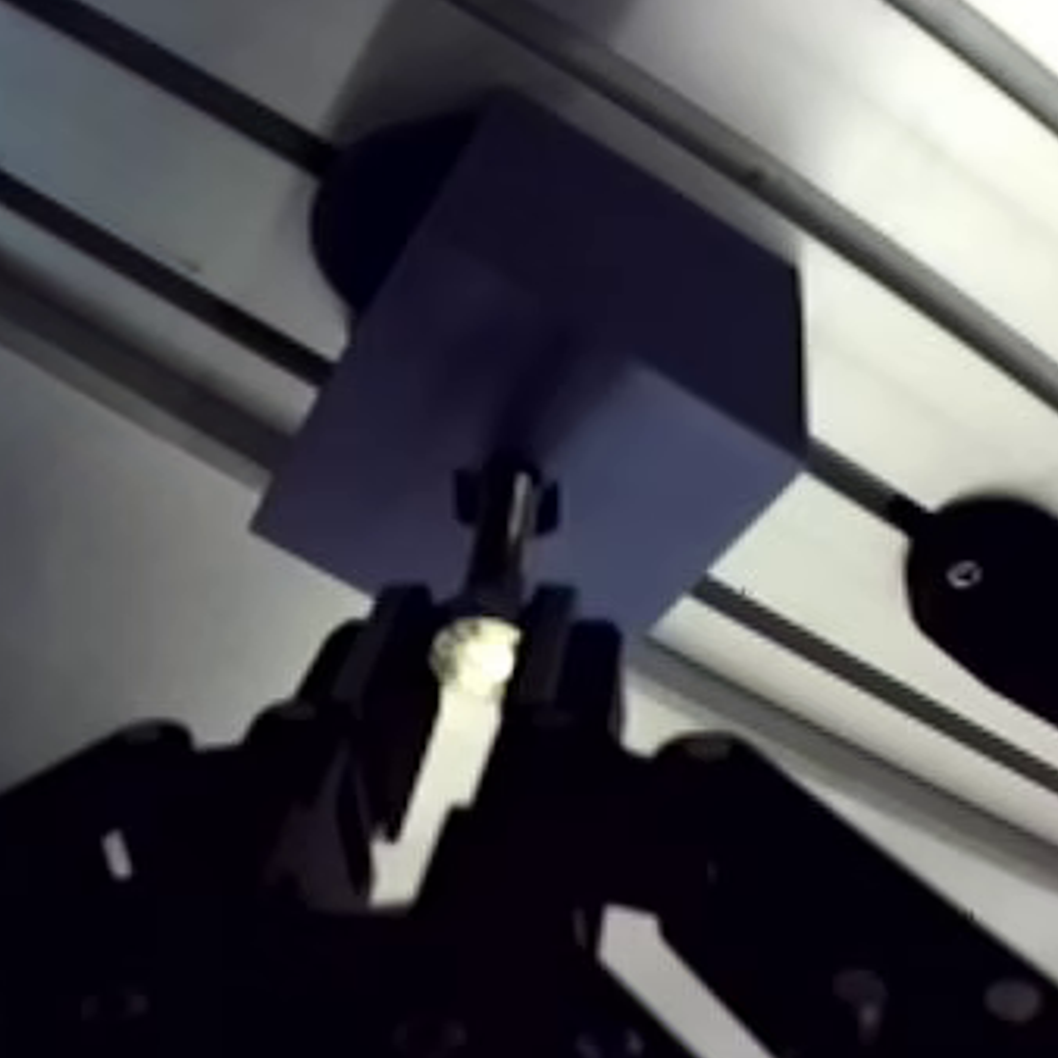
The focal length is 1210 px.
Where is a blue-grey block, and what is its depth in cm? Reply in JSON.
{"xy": [580, 317], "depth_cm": 18.6}
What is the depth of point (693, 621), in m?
0.32
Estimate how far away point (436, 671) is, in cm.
16.8
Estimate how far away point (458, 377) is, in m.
0.19
